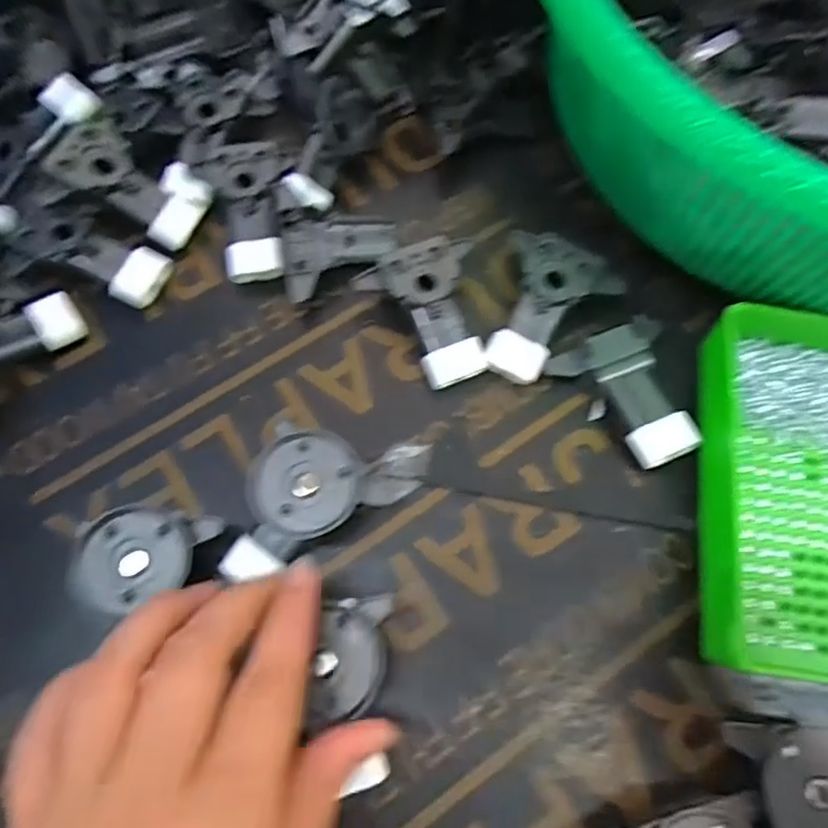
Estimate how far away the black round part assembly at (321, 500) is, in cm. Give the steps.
Opposite edges: (218, 568), (429, 445)
Actual size ≈ 10.3 cm
Apparent size = sqrt((429 - 218)^2 + (568 - 445)^2) = 244 px
Focal length ≈ 630 px
Depth = focal length * actual size / apparent size = 630 * 10.3 / 244 = 26.6 cm
